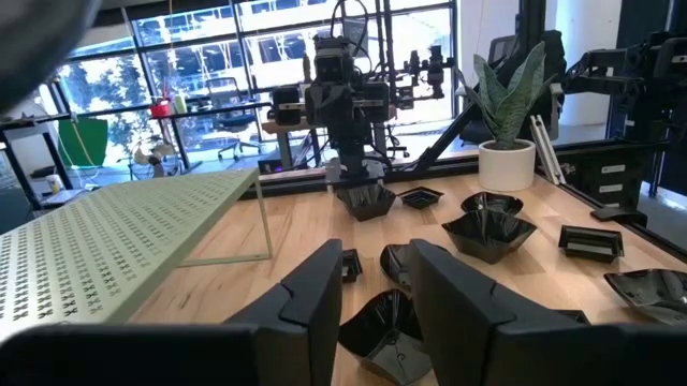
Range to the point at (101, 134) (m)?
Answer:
3.97
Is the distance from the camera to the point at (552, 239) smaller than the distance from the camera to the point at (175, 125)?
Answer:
yep
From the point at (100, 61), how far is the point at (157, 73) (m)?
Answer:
0.66
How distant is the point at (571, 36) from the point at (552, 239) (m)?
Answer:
3.71
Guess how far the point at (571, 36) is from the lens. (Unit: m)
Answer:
3.25
